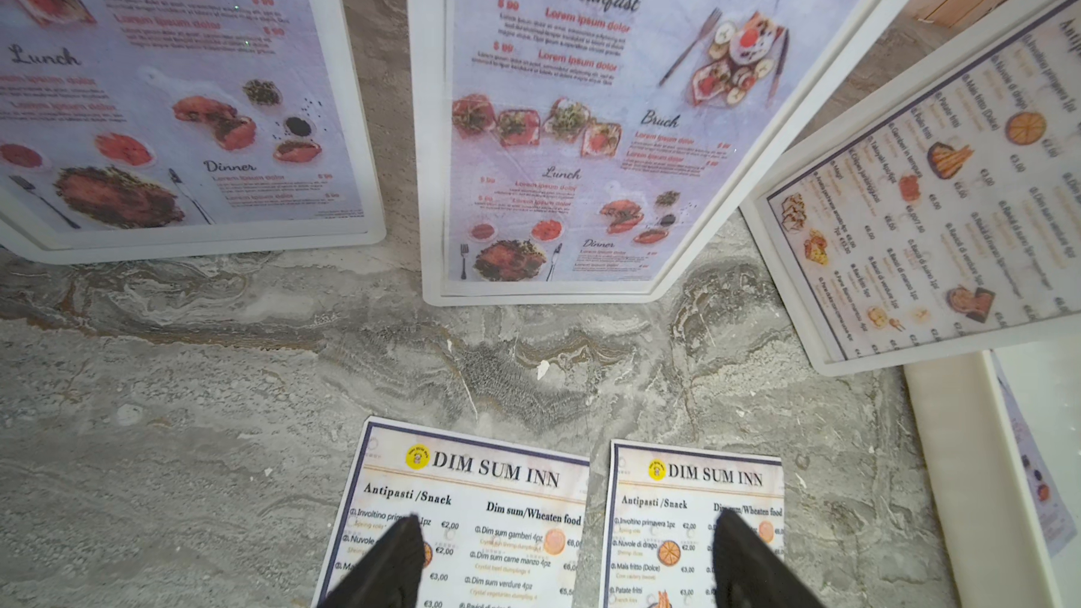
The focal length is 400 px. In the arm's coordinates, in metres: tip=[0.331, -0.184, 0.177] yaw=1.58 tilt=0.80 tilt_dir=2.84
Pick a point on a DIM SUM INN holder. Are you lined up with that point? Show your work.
DIM SUM INN holder: at (430, 8)
Spot straight below the gripper: (487, 468)
Gap right in the picture ≈ -0.042 m
Gap up in the picture ≈ 0.132 m
Picture right, in the arm's axes = (cos(yaw), sin(yaw)) = (cos(1.58), sin(1.58)) = (-0.009, 1.000)
Picture up, in the arm's axes = (-sin(yaw), cos(yaw)) = (-1.000, -0.009)
Move = gap right × picture right + gap up × picture up = -0.042 × (-0.009, 1.000) + 0.132 × (-1.000, -0.009) = (-0.132, -0.043) m
New position = tip + move = (0.331, -0.184) + (-0.132, -0.043) = (0.199, -0.227) m
Length of the move = √((-0.132)² + (-0.043)²) = 0.139 m
Lined up (within 0.02 m)? 0.139 ≥ 0.02, so no
